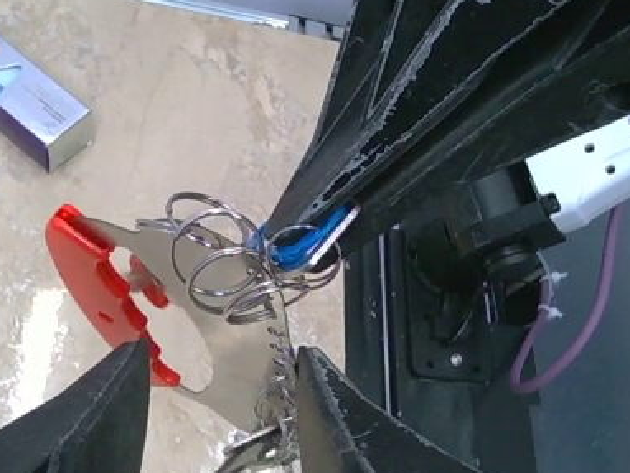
> For this image, determine the depth of the point at <89, 429>.
9.0 cm.
> Between the point at <451, 173> and the point at <172, 114>, what's the distance?
45.2 cm.
> Out of the point at <172, 114> and the point at <507, 20>, which is closer in?
The point at <507, 20>.
